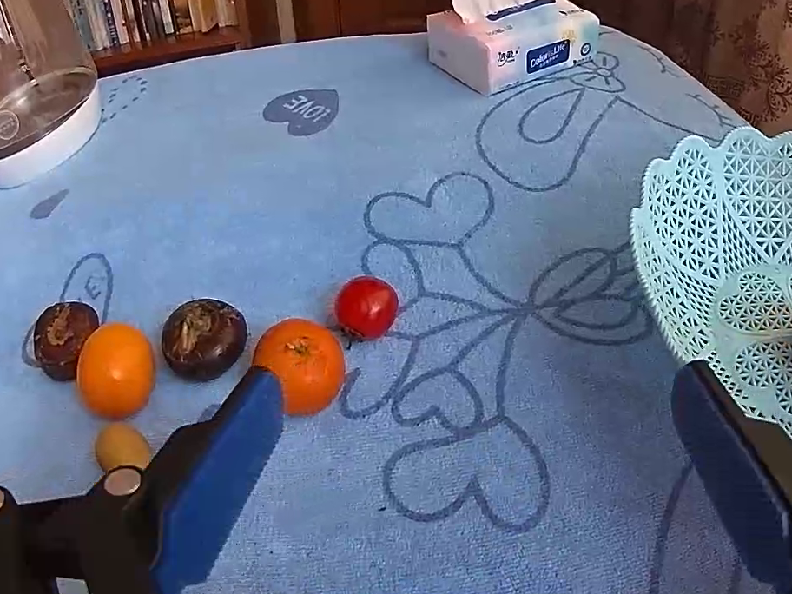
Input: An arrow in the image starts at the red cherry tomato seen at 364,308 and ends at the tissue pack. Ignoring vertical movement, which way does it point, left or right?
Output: right
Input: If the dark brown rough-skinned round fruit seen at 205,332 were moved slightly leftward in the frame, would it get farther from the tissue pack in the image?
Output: yes
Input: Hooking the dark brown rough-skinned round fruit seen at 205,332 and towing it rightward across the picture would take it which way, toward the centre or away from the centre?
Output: toward the centre
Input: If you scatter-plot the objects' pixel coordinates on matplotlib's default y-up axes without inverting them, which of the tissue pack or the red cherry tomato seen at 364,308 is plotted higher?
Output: the red cherry tomato
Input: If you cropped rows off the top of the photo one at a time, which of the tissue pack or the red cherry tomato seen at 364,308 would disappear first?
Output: the tissue pack
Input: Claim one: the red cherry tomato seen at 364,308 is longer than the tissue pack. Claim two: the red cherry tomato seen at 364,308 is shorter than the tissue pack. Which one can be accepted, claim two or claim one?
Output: claim two
